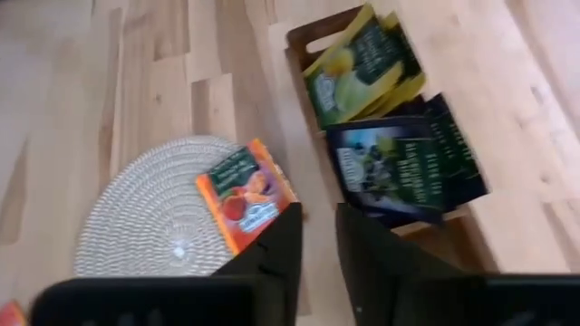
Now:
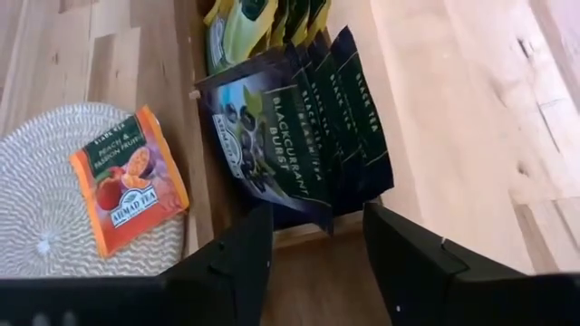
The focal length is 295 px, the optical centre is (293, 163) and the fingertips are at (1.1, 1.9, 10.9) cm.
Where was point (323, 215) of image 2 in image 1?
[432, 216]
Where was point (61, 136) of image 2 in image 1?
[179, 163]
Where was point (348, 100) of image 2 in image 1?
[449, 140]
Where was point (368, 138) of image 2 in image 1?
[463, 164]
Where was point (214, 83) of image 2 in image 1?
[341, 127]
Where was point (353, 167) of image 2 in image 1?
[455, 183]
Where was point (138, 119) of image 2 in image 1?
[250, 149]
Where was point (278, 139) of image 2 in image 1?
[405, 168]
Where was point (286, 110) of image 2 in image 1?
[419, 151]
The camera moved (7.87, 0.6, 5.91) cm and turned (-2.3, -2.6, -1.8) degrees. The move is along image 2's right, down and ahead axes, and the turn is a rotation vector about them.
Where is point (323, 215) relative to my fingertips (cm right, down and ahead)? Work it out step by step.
Same point in image 1: (432, 216)
Lens distortion: small
With the camera's turn undone = (432, 216) rotated by (2.3, 2.6, 1.8) degrees = (446, 210)
Parallax in x = 446 - 323 = 123 px
Pixels from centre = 446 - 293 = 153 px
Depth = (focal length × move right - pixels from centre × move ahead) / parallax = (295 × 7.87 - 153 × 5.91) / 123 = (2321.65 - 904.23) / 123 = 1417.42 / 123 = 11.5 cm
Right of the camera = (x - centre x) × depth / focal length = (323 - 293) × 11.5 / 295 = 1.2 cm
Down from the camera = (y - centre y) × depth / focal length = (215 - 163) × 11.5 / 295 = 2.0 cm
From the fingertips = (right, down, depth) - fingertips = (1.2, 2.0, 11.5) - (1.1, 1.9, 10.9) = (0.1, 0.1, 0.6) cm
Is that point where the fingertips would close? yes
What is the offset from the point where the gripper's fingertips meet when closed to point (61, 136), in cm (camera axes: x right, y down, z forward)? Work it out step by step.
Same point in image 1: (179, 163)
Lens distortion: small
With the camera's turn undone = (179, 163) rotated by (2.3, 2.6, 1.8) degrees = (194, 148)
Parallax in x = 194 - 61 = 133 px
Pixels from centre = 194 - 293 = -99 px
Depth = (focal length × move right - pixels from centre × move ahead) / parallax = (295 × 7.87 - (-99) × 5.91) / 133 = (2321.65 - (-585.09)) / 133 = 2906.74 / 133 = 21.9 cm
Right of the camera ≈ -17.5 cm
Down from the camera ≈ -2.0 cm
From the fingertips = (right, down, depth) - fingertips = (-17.5, -2.0, 21.9) - (1.1, 1.9, 10.9) = (-18.6, -3.9, 11.0) cm
Is that point where the fingertips would close? no
